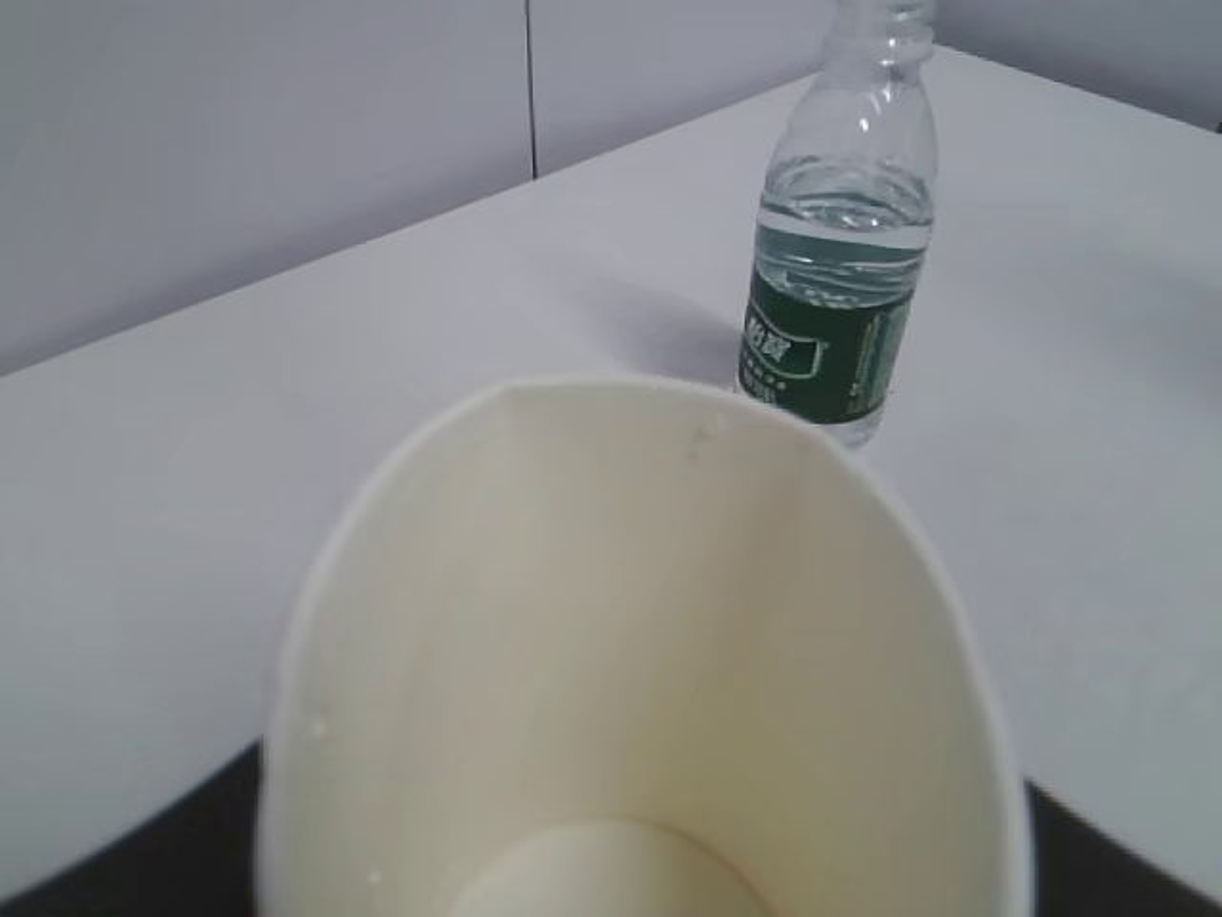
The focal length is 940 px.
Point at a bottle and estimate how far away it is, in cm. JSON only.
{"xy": [846, 201], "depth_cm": 29.3}
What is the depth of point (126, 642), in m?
0.298
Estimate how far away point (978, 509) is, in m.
0.358
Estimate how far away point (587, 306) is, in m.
0.460
